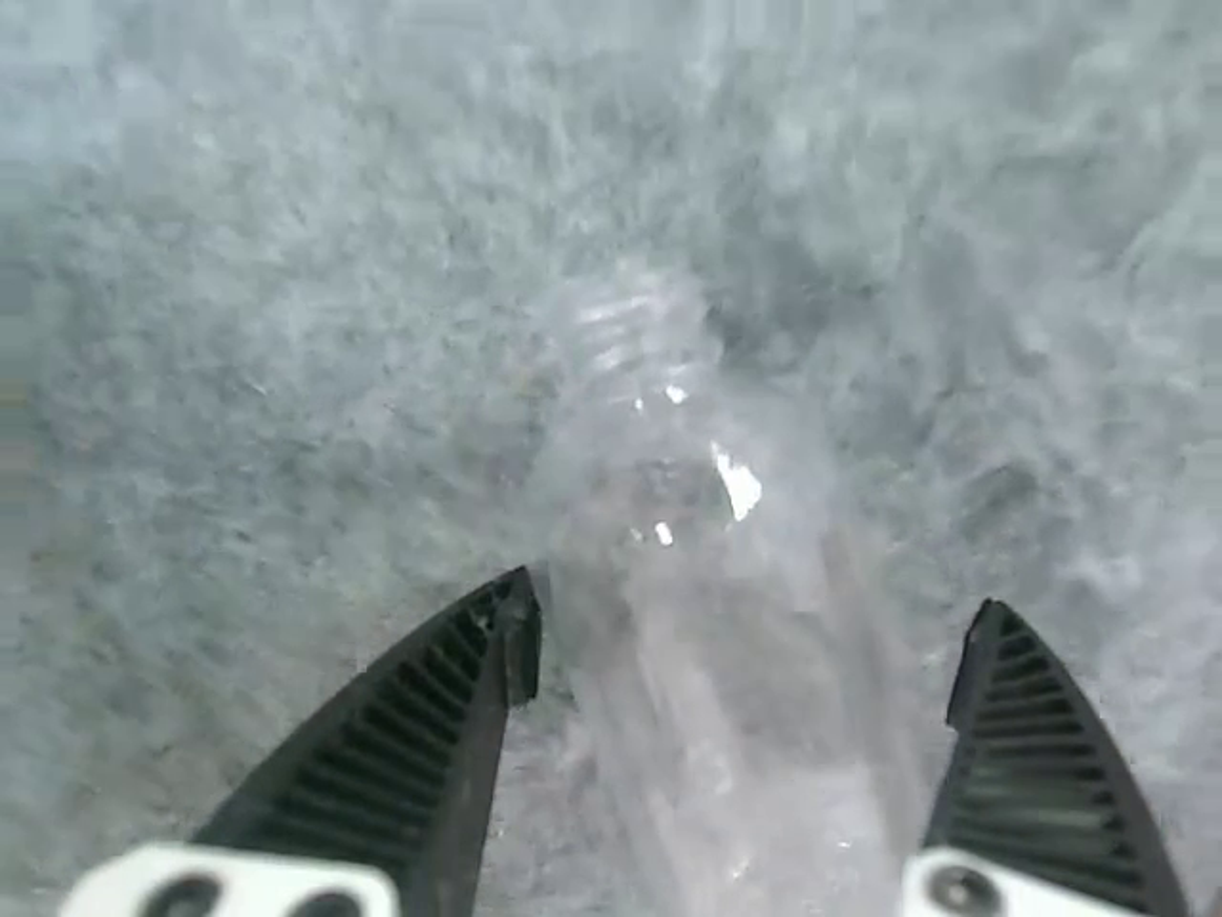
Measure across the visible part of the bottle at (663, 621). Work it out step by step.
True span: about 4.7 cm
Endpoints: (562, 655), (825, 568)
Apparent span = sqrt((825 - 562)^2 + (655 - 568)^2) = 277 px
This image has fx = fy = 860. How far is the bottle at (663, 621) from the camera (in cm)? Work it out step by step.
Distance from the camera = focal length * true span / apparent span = 860 * 4.7 / 277 = 14.6 cm
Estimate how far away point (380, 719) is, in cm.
9.9
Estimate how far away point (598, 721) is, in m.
0.150
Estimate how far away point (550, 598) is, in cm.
14.3
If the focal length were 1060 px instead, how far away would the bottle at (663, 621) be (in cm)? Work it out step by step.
Distance from the camera = focal length * true span / apparent span = 1060 * 4.7 / 277 = 18.0 cm
